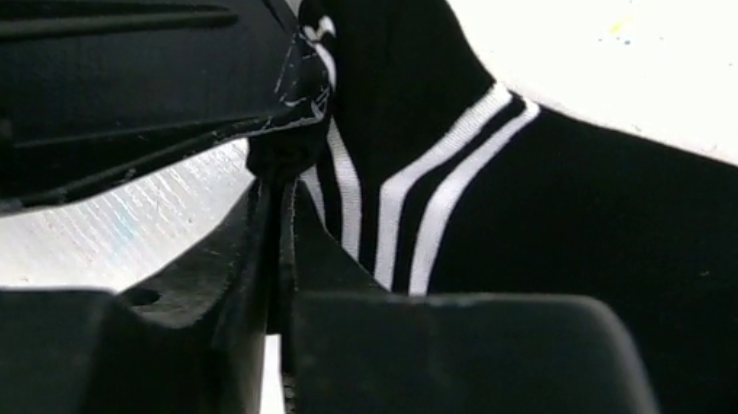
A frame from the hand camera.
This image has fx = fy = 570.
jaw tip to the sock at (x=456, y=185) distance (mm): 45
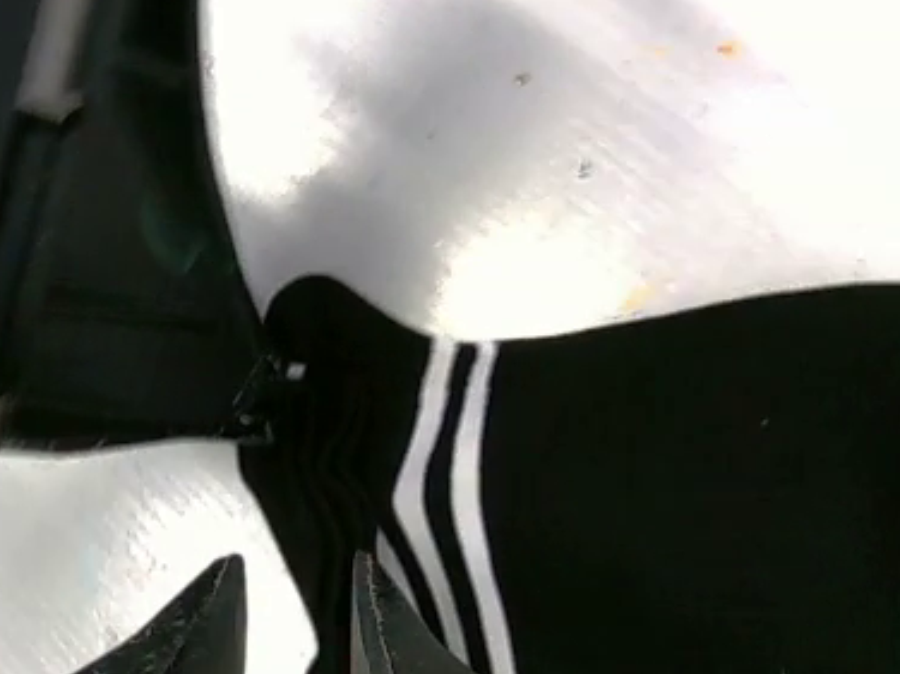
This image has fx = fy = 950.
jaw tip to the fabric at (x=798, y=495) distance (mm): 107
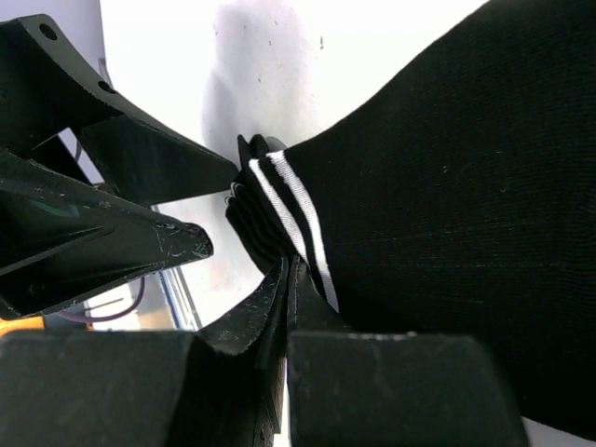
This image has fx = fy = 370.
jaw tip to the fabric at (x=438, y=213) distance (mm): 75
